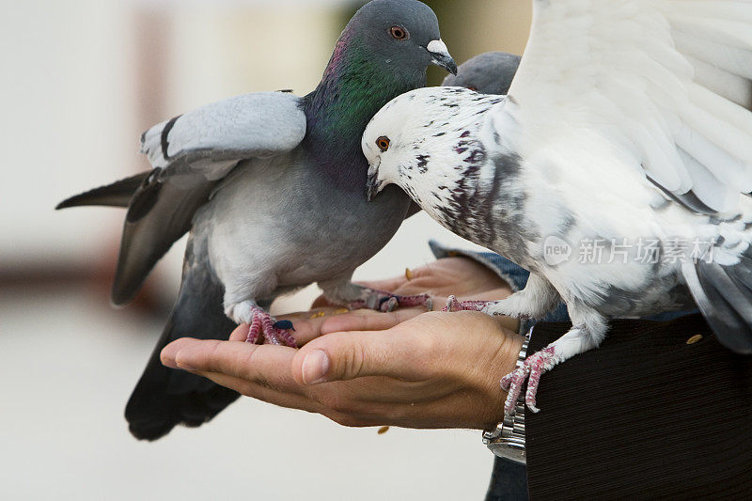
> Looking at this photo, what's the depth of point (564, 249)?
54.3 cm.
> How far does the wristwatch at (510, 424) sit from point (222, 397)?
26.5 cm.
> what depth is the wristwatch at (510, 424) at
57.1 cm.
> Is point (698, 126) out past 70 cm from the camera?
No.
